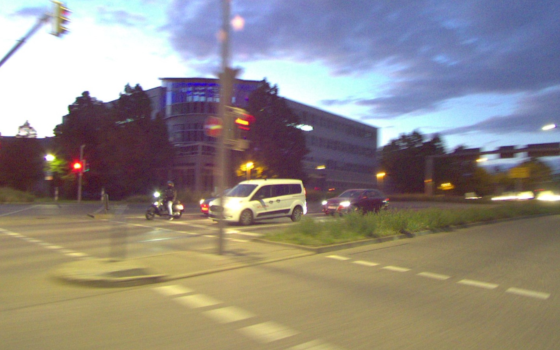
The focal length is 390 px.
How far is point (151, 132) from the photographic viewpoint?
40.1 metres

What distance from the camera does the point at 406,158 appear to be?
3140 inches

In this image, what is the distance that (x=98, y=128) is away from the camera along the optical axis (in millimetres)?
42866

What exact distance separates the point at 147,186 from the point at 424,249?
3589 cm

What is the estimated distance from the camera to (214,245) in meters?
9.69

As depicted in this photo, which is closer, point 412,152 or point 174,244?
point 174,244

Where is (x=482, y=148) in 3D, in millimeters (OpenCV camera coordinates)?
(28122, -3496, 57144)

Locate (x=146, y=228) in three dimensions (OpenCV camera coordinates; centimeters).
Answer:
(-465, 179, 1318)

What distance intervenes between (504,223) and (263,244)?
45.3 feet

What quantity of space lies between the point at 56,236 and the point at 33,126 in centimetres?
5287

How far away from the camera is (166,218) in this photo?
17.0 metres

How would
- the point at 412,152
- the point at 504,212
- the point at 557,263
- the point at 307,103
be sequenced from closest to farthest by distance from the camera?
the point at 557,263 → the point at 504,212 → the point at 307,103 → the point at 412,152

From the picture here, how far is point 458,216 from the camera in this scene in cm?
1622

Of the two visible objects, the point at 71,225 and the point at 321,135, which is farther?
the point at 321,135

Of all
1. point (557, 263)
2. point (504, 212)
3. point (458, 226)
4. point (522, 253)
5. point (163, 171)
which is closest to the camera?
point (557, 263)

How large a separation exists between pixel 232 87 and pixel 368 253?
4829 millimetres

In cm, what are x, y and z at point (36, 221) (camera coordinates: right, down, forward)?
(-986, 180, 1489)

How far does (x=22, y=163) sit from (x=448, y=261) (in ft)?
197

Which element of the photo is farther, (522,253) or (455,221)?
(455,221)

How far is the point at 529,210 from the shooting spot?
2534 cm

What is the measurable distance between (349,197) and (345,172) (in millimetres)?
46009

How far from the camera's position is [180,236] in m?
11.4

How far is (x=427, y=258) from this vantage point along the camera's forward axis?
29.4 ft
